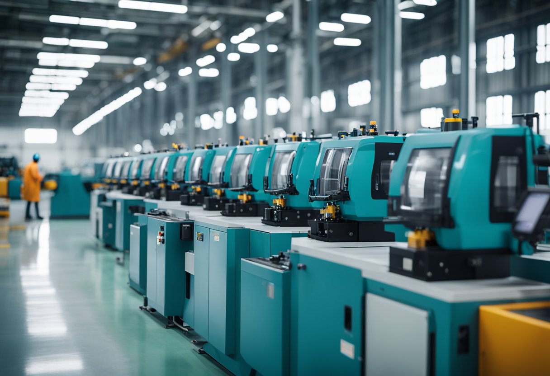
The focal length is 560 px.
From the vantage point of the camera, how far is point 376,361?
2.09 m

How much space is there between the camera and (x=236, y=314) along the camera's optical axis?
3443 millimetres

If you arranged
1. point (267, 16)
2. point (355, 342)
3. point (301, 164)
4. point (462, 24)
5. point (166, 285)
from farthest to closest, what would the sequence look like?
point (267, 16)
point (462, 24)
point (166, 285)
point (301, 164)
point (355, 342)

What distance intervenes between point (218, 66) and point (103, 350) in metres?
13.0

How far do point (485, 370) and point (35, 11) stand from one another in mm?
10915

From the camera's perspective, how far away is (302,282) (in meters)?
2.68

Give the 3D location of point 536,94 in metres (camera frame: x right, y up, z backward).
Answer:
(4.52, 1.62, -9.66)

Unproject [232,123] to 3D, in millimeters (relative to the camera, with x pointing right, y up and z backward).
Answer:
(-1391, 2098, -18172)

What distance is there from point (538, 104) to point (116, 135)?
63.0ft

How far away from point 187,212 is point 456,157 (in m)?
2.85

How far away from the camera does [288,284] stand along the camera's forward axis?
2789mm

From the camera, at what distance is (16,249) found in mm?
8547

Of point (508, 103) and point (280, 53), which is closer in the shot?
point (508, 103)

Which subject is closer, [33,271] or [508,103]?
[33,271]

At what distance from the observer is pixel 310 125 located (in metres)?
8.50

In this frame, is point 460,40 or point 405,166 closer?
point 405,166

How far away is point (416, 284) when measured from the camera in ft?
6.24

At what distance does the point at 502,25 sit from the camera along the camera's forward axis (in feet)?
33.2

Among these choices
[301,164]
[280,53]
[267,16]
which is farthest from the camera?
[280,53]

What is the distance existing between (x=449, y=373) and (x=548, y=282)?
75cm

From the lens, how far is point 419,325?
1846 millimetres

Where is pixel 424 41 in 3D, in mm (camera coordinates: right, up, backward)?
(3149, 3073, -11727)

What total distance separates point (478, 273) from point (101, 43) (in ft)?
39.9
